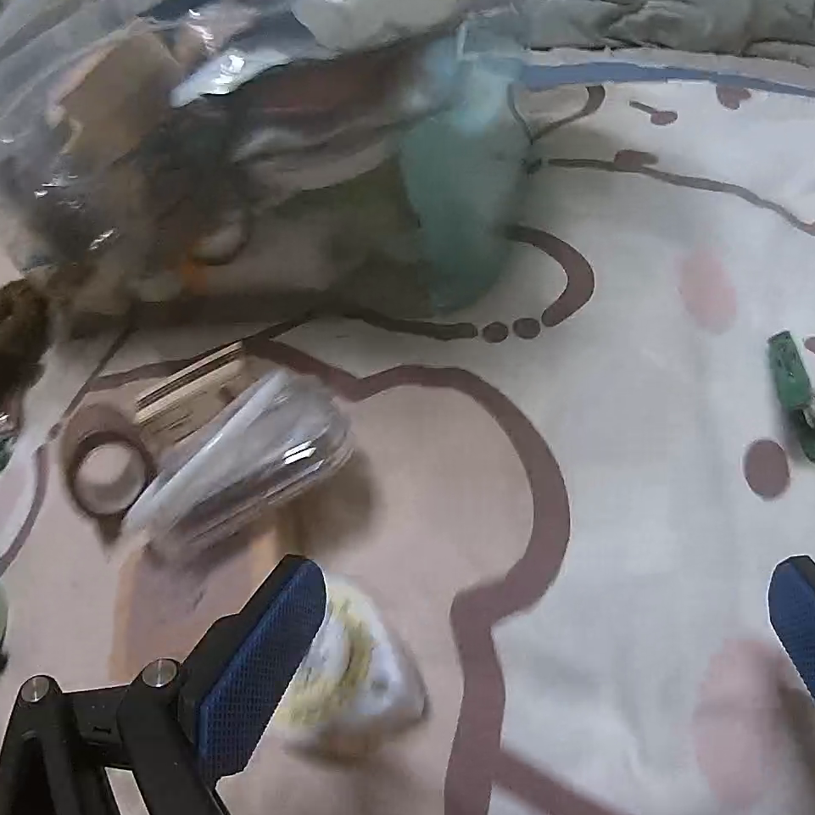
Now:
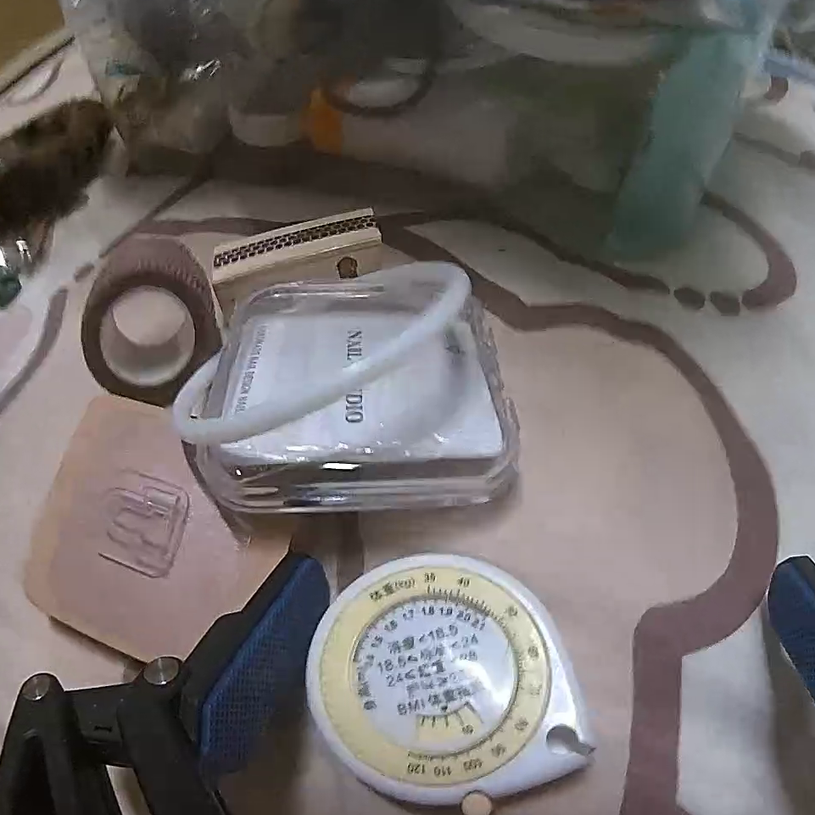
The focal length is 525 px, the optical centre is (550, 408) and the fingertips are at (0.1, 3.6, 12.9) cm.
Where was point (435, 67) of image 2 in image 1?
[252, 210]
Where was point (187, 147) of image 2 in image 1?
[108, 311]
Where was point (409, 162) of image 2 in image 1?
[259, 288]
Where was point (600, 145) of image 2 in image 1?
[399, 226]
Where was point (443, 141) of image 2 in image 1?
[275, 266]
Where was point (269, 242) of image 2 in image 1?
[172, 384]
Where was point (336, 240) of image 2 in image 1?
[214, 375]
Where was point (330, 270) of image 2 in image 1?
[214, 399]
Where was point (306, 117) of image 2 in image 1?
[182, 272]
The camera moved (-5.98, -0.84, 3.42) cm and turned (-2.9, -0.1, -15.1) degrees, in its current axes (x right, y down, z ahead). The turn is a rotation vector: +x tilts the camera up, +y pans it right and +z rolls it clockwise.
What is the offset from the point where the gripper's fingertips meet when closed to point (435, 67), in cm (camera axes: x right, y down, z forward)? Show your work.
In image 1: (252, 210)
Lens distortion: too large to triangulate
Depth: about 14.3 cm
Right of the camera: about -3.8 cm
Down from the camera: about -11.3 cm
From the fingertips = (right, down, depth) - fingertips = (-3.8, -11.3, 14.3) - (0.1, 3.6, 12.9) = (-3.9, -14.9, 1.4) cm
Is that point where the fingertips would close? no
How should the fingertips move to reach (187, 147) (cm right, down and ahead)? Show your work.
In image 1: (108, 311)
Lens distortion: too large to triangulate
Depth: about 18.6 cm
Right of the camera: about -17.7 cm
Down from the camera: about -12.7 cm
From the fingertips = (right, down, depth) - fingertips = (-17.7, -12.7, 18.6) - (0.1, 3.6, 12.9) = (-17.8, -16.3, 5.7) cm
Is that point where the fingertips would close? no
